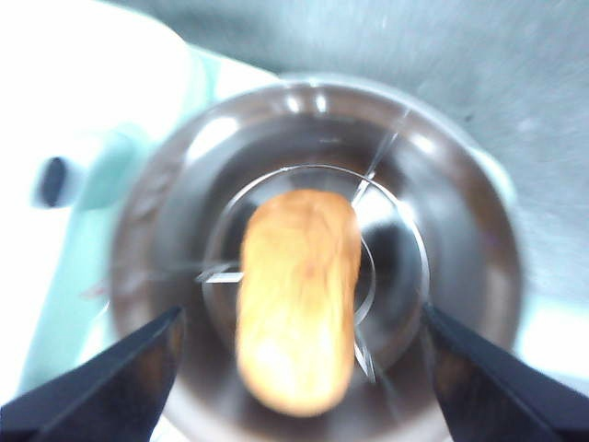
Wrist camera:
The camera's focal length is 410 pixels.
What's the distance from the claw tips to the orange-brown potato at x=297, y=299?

38 mm

